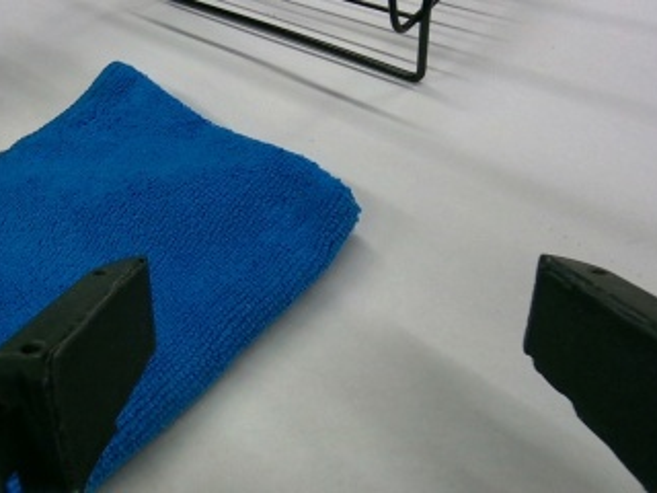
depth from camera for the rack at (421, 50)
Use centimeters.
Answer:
Around 20.3 cm.
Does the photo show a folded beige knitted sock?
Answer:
No.
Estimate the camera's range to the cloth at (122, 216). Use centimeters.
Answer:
Around 17.2 cm.
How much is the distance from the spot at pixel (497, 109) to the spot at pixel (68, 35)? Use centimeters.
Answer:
Around 27.5 cm.
